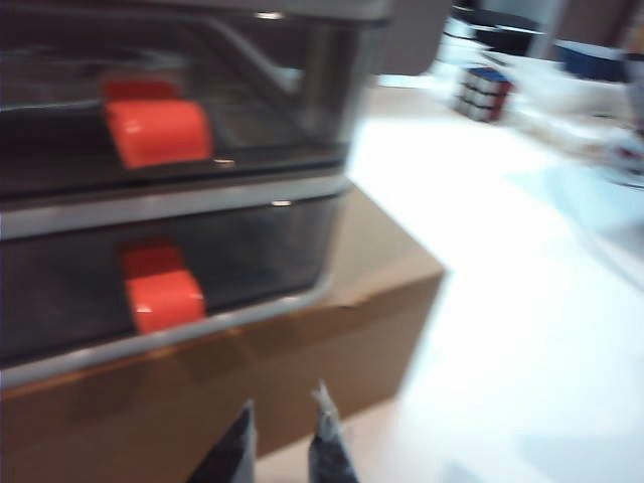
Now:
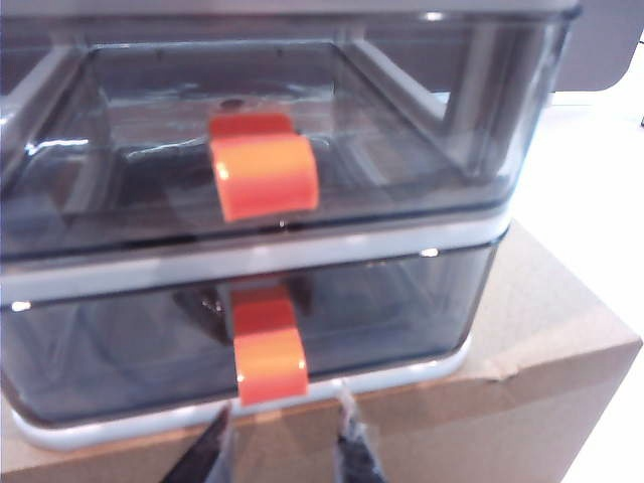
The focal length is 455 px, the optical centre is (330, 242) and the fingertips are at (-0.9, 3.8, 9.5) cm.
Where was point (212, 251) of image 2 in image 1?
[109, 200]
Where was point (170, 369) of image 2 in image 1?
[63, 316]
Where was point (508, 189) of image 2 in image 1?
[344, 152]
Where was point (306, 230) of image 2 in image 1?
[191, 182]
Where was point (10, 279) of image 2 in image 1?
out of view
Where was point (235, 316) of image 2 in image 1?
[125, 263]
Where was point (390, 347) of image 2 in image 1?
[264, 285]
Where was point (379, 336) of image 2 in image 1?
[254, 276]
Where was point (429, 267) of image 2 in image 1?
[291, 215]
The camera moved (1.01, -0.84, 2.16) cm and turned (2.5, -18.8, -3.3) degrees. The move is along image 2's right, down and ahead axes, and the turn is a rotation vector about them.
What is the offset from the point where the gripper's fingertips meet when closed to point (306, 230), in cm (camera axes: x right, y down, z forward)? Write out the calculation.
Same point in image 1: (191, 182)
Lens distortion: small
Corrected for the turn = (191, 182) rotated by (-2.5, 18.8, 3.3) degrees = (348, 201)
Parallax in x = 348 - 306 = 42 px
Pixels from centre = 348 - 330 = 18 px
Depth = (focal length × move right - pixels from centre × move ahead) / parallax = (455 × 1.01 - 18 × 2.16) / 42 = (459.55 - 38.88) / 42 = 420.67 / 42 = 10.0 cm
Right of the camera = (x - centre x) × depth / focal length = (306 - 330) × 10.0 / 455 = -0.5 cm
Down from the camera = (y - centre y) × depth / focal length = (230 - 242) × 10.0 / 455 = -0.3 cm
Offset = (right, down, depth) - fingertips = (-0.5, -0.3, 10.0) - (-0.9, 3.8, 9.5) = (0.4, -4.1, 0.5) cm
Is that point where the fingertips would close? no
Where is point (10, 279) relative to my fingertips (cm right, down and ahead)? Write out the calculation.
Same point in image 1: out of view, so can't triangulate
Depth by eye ≈ 9.4 cm
Right of the camera = (x - centre x) × depth / focal length = (10 - 330) × 9.4 / 455 = -6.6 cm
Down from the camera = (y - centre y) × depth / focal length = (279 - 242) × 9.4 / 455 = 0.8 cm
Offset = (right, down, depth) - fingertips = (-6.6, 0.8, 9.4) - (-0.9, 3.8, 9.5) = (-5.7, -3.0, -0.1) cm
Is that point where the fingertips would close? no
